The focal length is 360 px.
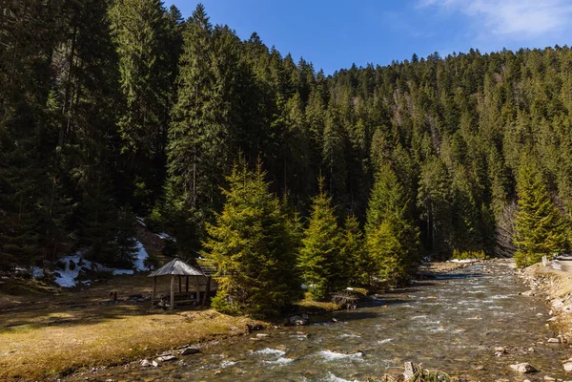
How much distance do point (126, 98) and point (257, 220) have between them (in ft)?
107

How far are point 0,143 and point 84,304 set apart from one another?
1369 centimetres

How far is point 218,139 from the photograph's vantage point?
41.2 metres

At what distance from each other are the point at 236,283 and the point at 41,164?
22329 mm

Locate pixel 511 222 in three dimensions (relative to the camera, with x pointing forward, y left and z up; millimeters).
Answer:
(72625, -45265, -6220)

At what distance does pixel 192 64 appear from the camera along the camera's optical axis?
148 feet

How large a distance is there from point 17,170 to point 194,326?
1746 centimetres

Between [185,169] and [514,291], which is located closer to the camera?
[514,291]

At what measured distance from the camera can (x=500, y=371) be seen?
13.1 metres

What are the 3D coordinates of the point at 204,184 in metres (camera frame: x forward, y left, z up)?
(39.75, 8.96, 0.68)

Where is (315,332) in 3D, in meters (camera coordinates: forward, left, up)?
(20.52, -1.65, -8.03)

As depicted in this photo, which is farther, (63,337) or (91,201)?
(91,201)

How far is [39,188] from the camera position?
28.5 m

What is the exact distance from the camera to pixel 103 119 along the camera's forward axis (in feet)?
134

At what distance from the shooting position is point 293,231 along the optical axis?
3628 centimetres

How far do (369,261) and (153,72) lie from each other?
38.9 meters

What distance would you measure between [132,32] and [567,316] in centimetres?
5592

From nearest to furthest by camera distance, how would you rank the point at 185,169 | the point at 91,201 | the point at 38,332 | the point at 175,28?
the point at 38,332, the point at 91,201, the point at 185,169, the point at 175,28

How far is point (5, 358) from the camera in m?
13.3

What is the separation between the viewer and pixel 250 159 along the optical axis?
5028 cm

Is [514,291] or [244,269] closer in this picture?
[244,269]

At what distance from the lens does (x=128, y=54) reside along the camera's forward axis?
4894 cm

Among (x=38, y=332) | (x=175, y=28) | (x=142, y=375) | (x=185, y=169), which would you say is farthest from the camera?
(x=175, y=28)
